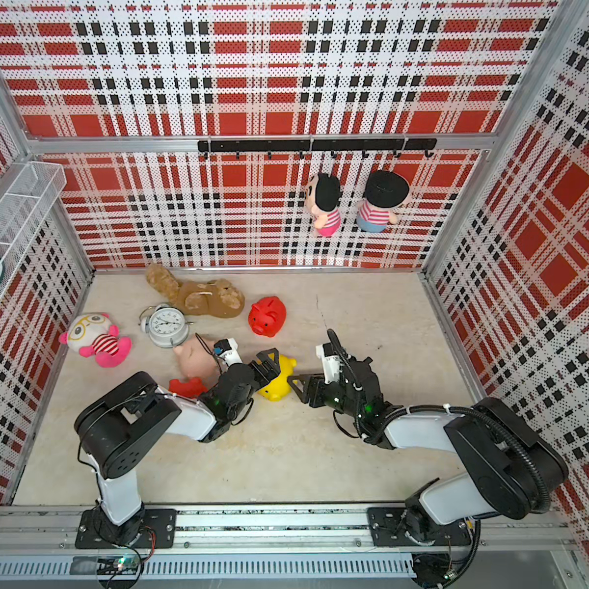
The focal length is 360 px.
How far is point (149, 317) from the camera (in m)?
1.045
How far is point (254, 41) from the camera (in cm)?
76.1
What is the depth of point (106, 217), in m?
1.114
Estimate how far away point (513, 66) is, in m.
0.798
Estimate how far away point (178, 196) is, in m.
1.068
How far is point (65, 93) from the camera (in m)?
0.836
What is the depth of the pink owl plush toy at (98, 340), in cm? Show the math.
True size ≈ 11.4 cm
Endpoints: (87, 357), (109, 322)
Apparent size = √((109 - 87)² + (357 - 322)²) = 41 px
Depth = focal length × true size / apparent size = 360 × 11.4 / 41 = 100.1 cm
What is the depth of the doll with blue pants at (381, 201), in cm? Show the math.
True size ≈ 16.7 cm
Endpoints: (370, 231), (392, 171)
Apparent size = √((392 - 370)² + (231 - 171)²) = 64 px
Depth = focal length × true size / apparent size = 360 × 16.7 / 64 = 93.9 cm
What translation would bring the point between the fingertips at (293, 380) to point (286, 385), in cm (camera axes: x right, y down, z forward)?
-1.9, 0.7, -1.7
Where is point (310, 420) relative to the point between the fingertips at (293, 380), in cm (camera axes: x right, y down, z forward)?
4.6, 10.3, 1.0
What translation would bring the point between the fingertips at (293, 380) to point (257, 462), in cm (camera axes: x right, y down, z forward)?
-9.0, 17.8, -5.9
